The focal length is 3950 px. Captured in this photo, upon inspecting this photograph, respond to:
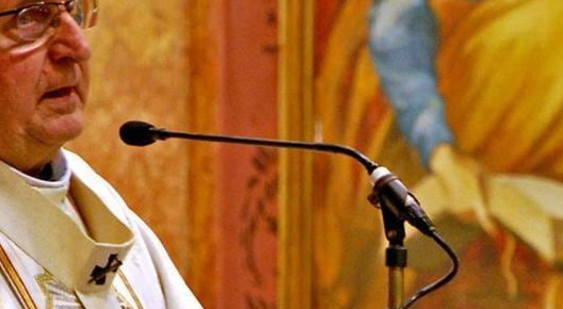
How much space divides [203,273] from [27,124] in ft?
18.8

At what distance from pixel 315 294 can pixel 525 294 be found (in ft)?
2.24

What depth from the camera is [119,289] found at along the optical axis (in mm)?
6700

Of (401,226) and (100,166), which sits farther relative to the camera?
(100,166)

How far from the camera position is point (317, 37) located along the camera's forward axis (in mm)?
12341

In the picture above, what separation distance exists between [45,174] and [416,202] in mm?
1421

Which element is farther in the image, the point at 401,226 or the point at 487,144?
the point at 487,144

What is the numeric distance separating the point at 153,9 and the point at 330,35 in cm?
56

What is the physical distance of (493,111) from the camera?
12.2 metres

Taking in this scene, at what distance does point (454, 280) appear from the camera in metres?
11.9

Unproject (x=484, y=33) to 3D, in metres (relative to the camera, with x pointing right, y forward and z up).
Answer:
(0.63, 12.26, 0.38)

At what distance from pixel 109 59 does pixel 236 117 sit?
468 millimetres

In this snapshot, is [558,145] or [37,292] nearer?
[37,292]

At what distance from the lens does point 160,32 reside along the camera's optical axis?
12340 millimetres

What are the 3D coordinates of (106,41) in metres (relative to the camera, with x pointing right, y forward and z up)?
(-0.55, 12.44, 0.36)

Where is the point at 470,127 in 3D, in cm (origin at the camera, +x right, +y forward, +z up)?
(58, 1221, 8)

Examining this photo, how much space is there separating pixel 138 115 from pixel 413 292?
1056 millimetres

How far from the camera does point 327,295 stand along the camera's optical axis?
12.2 m

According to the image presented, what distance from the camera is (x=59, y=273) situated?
639 centimetres

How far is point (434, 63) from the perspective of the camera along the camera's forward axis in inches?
485

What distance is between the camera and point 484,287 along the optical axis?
39.3 ft
